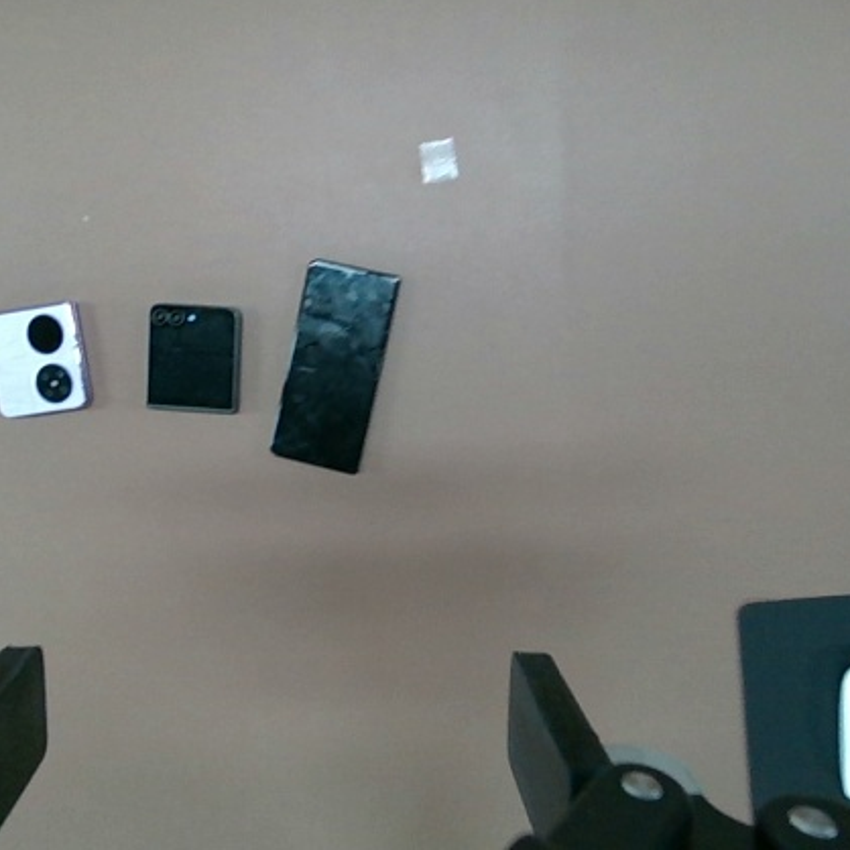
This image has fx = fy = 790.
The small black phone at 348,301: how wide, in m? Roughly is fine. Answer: 0.07m
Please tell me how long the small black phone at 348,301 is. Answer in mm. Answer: 157mm
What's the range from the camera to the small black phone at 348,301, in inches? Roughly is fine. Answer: 24in
